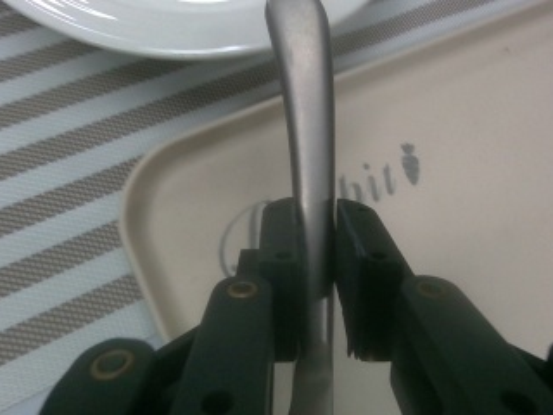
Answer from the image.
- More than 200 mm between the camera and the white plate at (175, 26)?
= no
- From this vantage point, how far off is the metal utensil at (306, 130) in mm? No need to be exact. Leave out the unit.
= 95
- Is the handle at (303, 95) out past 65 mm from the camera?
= yes
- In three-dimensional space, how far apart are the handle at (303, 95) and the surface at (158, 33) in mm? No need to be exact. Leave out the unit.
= 84
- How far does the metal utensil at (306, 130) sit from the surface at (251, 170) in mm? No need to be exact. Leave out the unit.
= 71
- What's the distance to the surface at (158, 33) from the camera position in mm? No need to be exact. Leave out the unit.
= 146
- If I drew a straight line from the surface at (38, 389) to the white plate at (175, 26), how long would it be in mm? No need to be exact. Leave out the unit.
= 147
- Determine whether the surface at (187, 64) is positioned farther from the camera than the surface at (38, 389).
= yes
